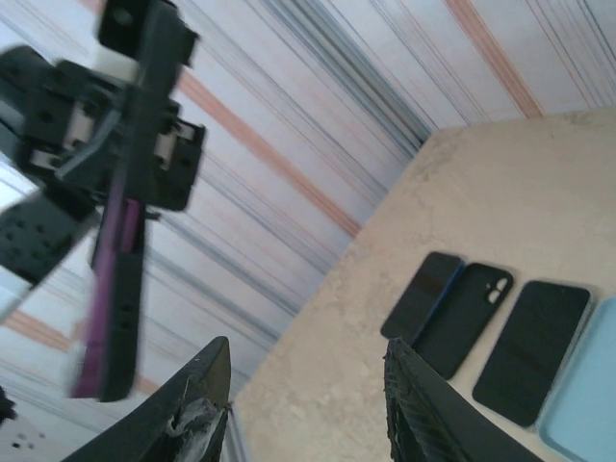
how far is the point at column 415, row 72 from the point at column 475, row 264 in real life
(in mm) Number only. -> 397
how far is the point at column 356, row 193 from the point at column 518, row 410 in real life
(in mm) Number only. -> 568
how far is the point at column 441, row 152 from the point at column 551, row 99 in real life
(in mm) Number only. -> 221
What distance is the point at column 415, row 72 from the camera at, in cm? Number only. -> 70.2
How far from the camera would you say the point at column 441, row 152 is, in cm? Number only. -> 74.5
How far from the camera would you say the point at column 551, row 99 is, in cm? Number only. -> 54.8
